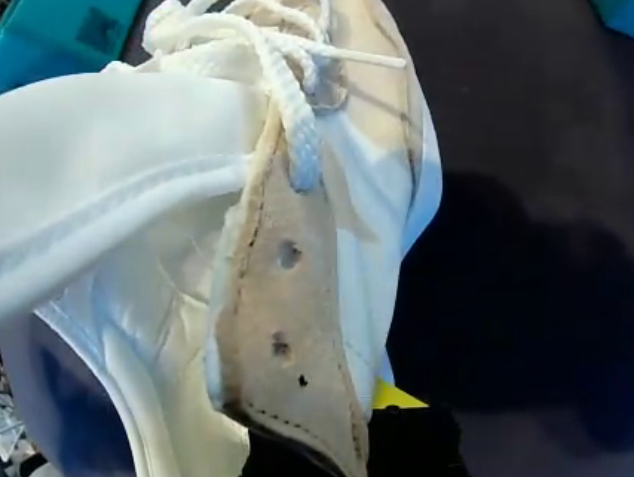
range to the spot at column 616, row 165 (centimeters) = 11.3
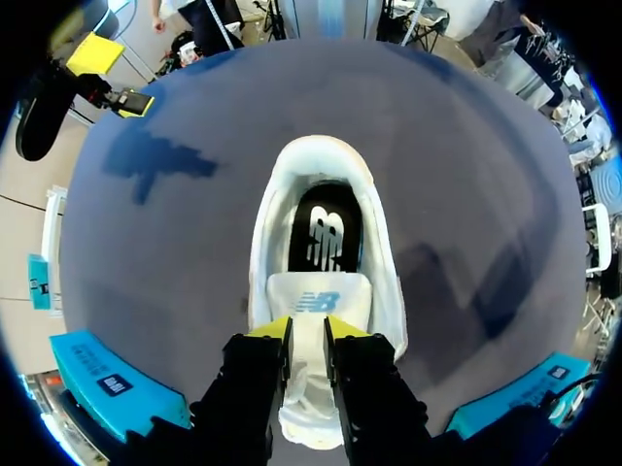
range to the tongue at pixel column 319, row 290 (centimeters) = 11.6
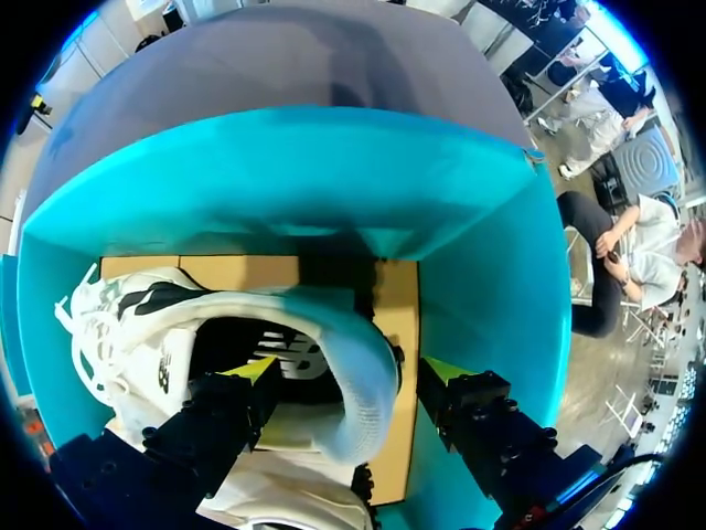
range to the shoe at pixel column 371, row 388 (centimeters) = 6.4
